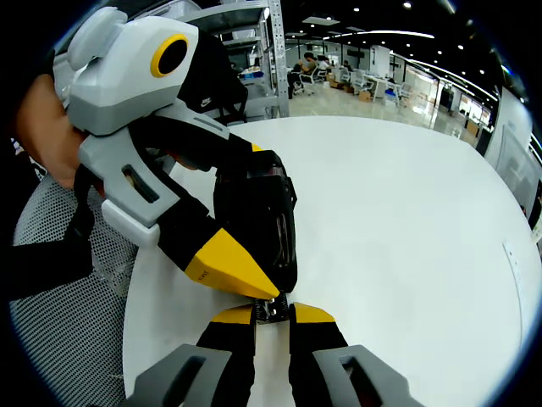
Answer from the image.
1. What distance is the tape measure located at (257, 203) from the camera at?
Around 10.6cm.
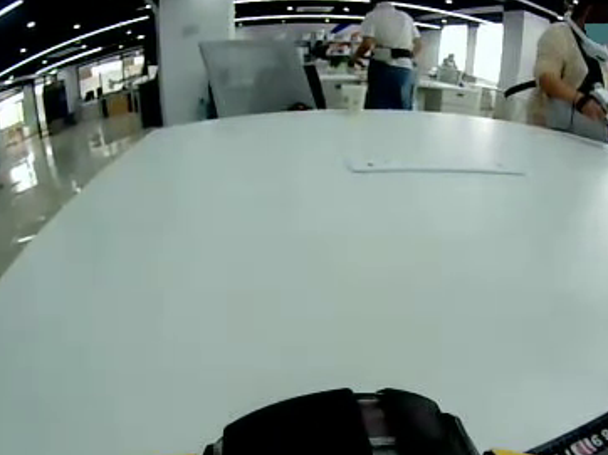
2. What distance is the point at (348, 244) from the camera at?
Around 32.0cm.
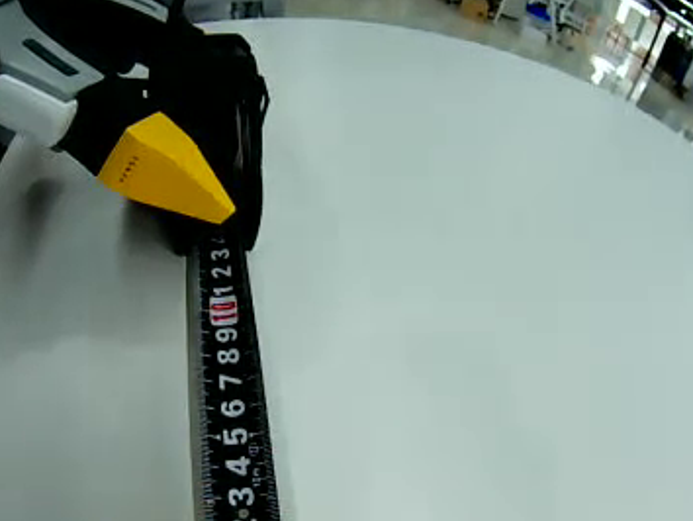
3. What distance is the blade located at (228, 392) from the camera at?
Around 11.8cm.
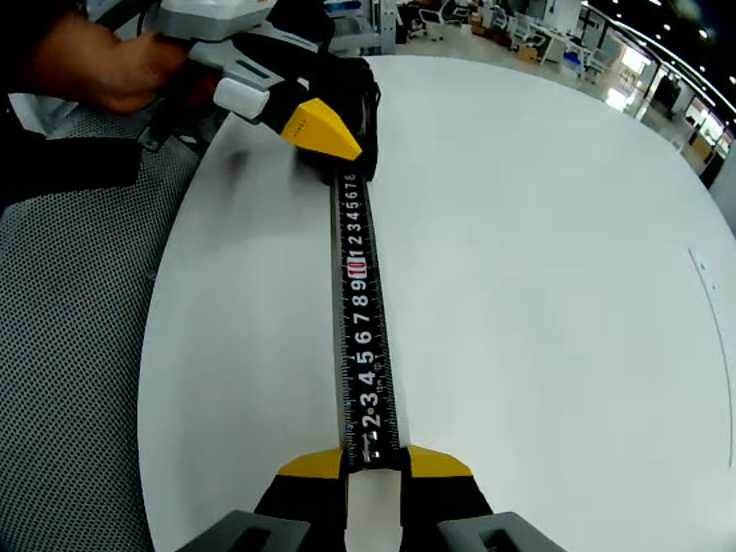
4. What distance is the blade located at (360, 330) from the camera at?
Around 12.7cm.
